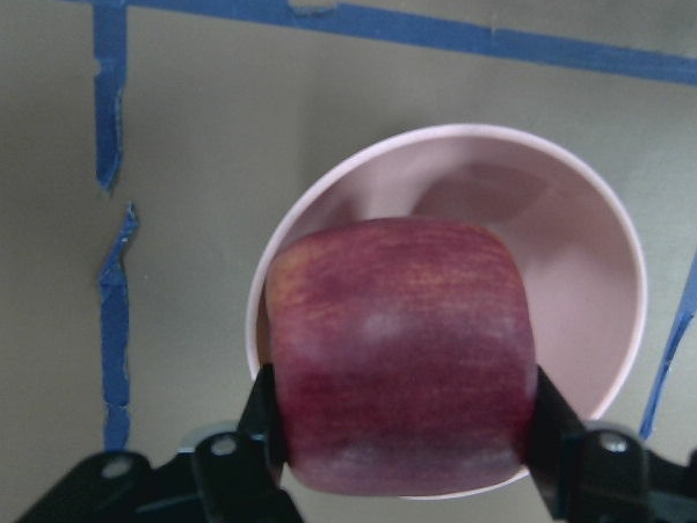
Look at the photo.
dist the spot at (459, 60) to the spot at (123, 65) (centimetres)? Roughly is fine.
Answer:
11 cm
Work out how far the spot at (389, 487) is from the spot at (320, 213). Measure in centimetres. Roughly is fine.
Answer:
8 cm
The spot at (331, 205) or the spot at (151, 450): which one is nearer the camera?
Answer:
the spot at (331, 205)
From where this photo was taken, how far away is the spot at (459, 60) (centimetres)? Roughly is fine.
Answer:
19 cm
